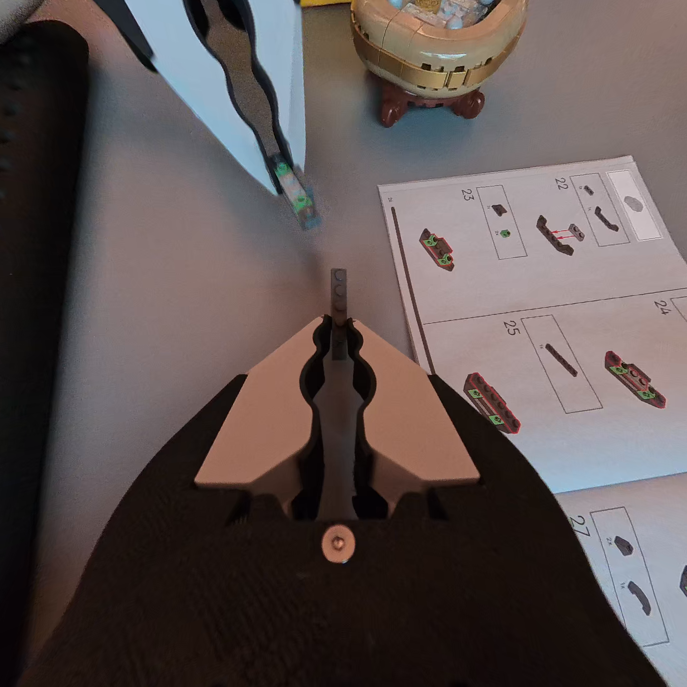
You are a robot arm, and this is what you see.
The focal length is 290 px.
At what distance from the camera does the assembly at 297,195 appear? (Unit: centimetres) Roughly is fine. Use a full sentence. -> The estimated depth of the assembly at 297,195 from the camera is 14 centimetres.
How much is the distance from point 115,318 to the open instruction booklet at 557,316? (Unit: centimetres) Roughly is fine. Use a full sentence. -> distance from point 115,318 to the open instruction booklet at 557,316 is roughly 25 centimetres
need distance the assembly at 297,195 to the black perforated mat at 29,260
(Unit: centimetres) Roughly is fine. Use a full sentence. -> Measured point to point, the assembly at 297,195 and the black perforated mat at 29,260 are 15 centimetres apart.
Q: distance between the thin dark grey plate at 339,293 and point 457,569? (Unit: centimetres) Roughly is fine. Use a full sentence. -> Between the thin dark grey plate at 339,293 and point 457,569, the distance is 12 centimetres.
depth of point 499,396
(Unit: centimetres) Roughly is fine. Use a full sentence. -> In this image, the depth of point 499,396 is roughly 15 centimetres.
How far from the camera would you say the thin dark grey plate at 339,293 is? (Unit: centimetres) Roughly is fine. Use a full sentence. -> Along the camera's viewing axis, the thin dark grey plate at 339,293 is 15 centimetres out.
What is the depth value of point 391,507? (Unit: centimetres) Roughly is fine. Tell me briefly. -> Point 391,507 lies at roughly 8 centimetres from the camera.
